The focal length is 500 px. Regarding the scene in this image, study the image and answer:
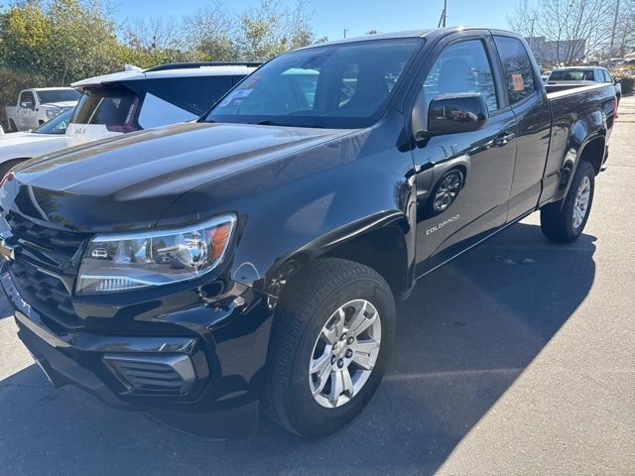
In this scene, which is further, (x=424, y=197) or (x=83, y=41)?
(x=83, y=41)

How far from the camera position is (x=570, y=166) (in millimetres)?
4414

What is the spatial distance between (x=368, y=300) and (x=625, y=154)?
10.7 m

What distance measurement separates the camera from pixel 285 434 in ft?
8.13

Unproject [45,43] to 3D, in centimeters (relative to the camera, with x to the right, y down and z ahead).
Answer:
(-926, -663, 1700)

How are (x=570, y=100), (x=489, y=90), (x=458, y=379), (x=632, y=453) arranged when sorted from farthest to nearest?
(x=570, y=100), (x=489, y=90), (x=458, y=379), (x=632, y=453)

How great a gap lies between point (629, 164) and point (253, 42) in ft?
52.7

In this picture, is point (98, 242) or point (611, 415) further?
point (611, 415)

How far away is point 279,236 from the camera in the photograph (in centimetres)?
195

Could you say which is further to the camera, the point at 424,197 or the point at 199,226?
the point at 424,197

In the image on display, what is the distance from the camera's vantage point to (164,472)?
89.3 inches

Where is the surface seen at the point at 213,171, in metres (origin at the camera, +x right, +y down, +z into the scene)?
(-0.43, -0.28, 2.07)

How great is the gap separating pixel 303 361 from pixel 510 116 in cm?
238

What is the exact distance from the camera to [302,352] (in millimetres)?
2074

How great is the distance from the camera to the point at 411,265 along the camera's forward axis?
2.71 metres

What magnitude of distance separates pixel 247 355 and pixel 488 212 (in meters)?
2.16

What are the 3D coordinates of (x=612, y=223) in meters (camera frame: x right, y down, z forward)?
(3.35, -0.16, 5.68)

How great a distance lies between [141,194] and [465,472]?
5.97ft

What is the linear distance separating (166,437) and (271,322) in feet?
3.31

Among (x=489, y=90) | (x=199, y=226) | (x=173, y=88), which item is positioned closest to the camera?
(x=199, y=226)

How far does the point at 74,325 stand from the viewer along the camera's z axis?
194 cm

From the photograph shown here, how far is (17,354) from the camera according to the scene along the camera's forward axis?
3326 mm

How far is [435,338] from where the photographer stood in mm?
3324
